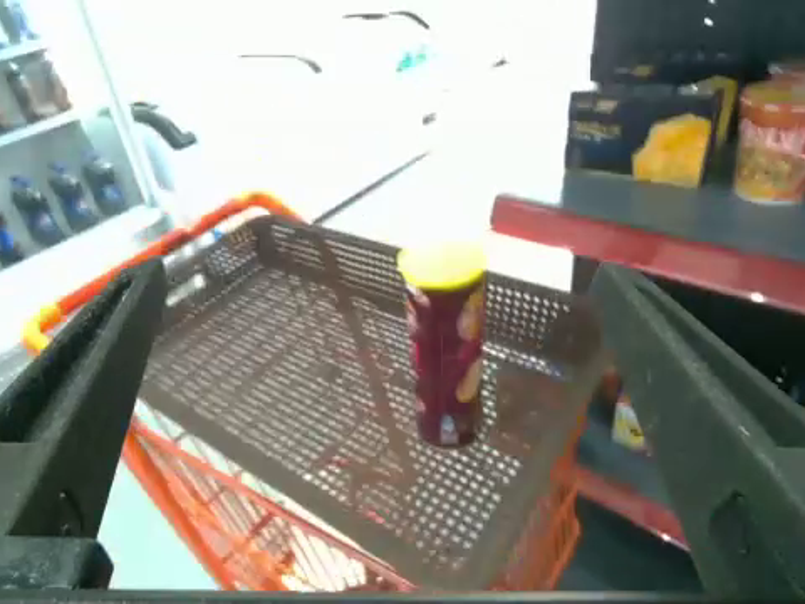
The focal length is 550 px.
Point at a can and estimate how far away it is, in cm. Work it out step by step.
Pixel: (441, 269)
Opposite edges: (411, 350), (481, 341)
Span in the image = √((481 − 411)² + (350 − 341)²) = 71 px
Actual span ≈ 5.8 cm
Distance from the camera = focal length × actual span / span in the image = 550 × 5.8 / 71 = 44.9 cm
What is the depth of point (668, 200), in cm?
58.1
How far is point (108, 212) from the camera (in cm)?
197.5
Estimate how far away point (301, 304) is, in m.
0.741
